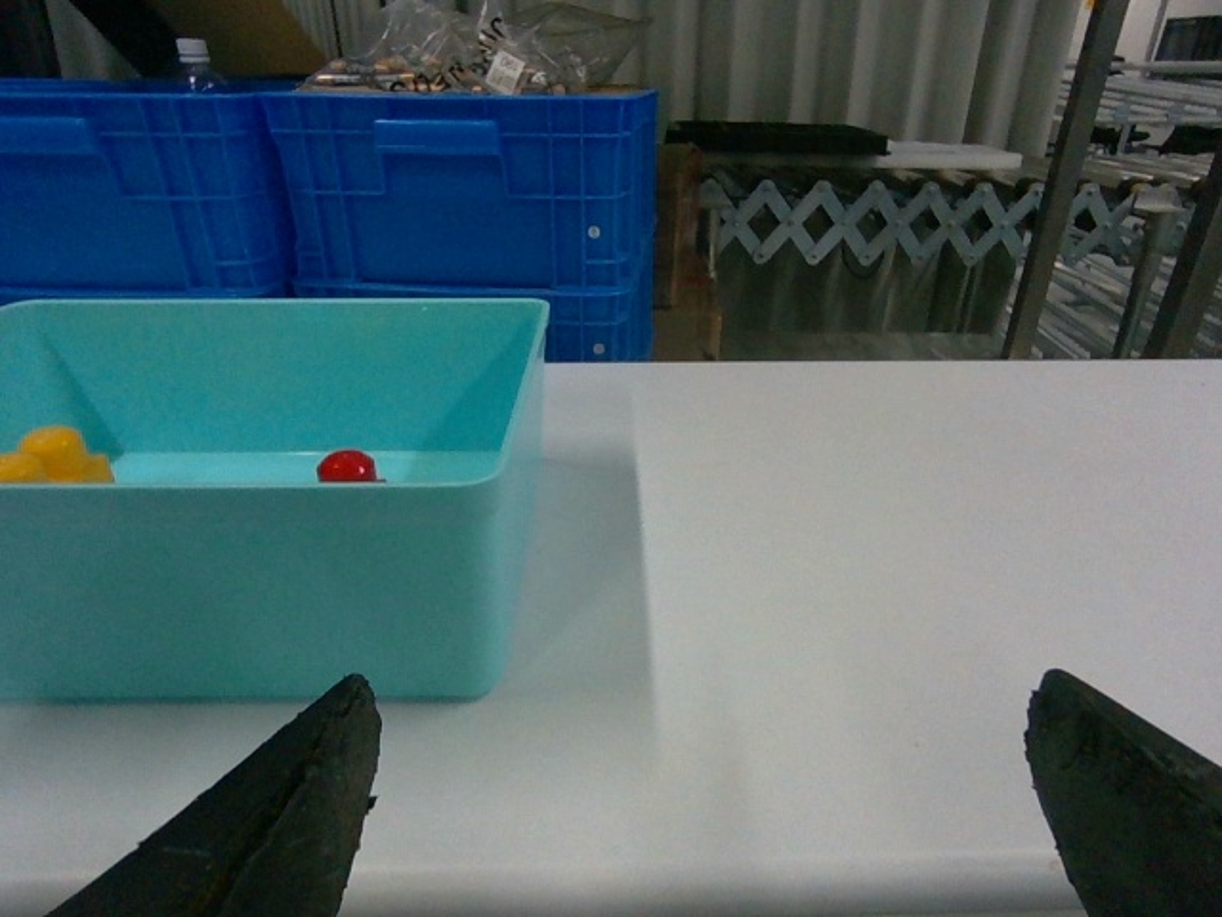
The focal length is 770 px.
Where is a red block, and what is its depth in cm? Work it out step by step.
Location: (346, 467)
Edge pixels: (317, 466), (375, 466)
Apparent span = 375 - 317 = 58 px
Actual span ≈ 2.6 cm
Distance = focal length × actual span / apparent span = 770 × 2.6 / 58 = 34.5 cm
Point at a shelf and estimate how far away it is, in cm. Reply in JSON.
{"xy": [1070, 172], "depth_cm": 127.2}
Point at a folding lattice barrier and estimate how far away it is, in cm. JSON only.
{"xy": [879, 222], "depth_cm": 158.6}
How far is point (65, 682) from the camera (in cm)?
29.5
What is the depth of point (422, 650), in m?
0.29
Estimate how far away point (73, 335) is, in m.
0.45
